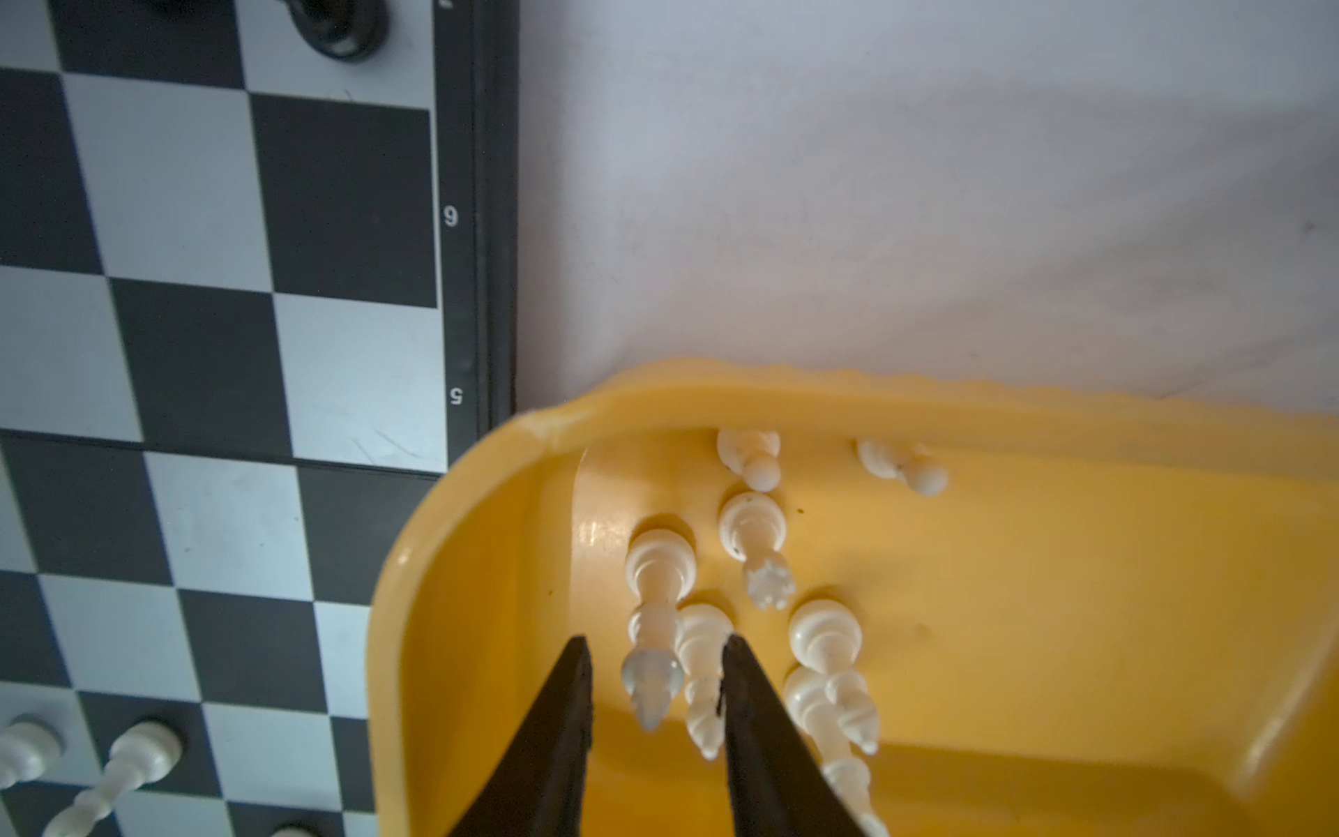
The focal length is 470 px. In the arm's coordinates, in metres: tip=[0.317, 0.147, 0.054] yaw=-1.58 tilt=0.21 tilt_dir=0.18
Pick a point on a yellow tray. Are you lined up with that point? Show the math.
Yellow tray: at (724, 398)
Spot straight below the gripper: (646, 664)
Offset right in the image ≈ 0.009 m
Offset up in the image ≈ 0.059 m
Image right, in the arm's axes = (cos(yaw), sin(yaw)) = (cos(-1.58), sin(-1.58)) = (-0.009, -1.000)
Image up, in the arm's axes = (-sin(yaw), cos(yaw)) = (1.000, -0.009)
Move = offset right × image right + offset up × image up = 0.009 × (-0.009, -1.000) + 0.059 × (1.000, -0.009) = (0.059, -0.010) m
Target = tip + move = (0.317, 0.147) + (0.059, -0.010) = (0.376, 0.137) m
Length of the move = √(0.059² + (-0.010)²) = 0.060 m
Lined up (within 0.02 m)? 0.060 ≥ 0.02, so no
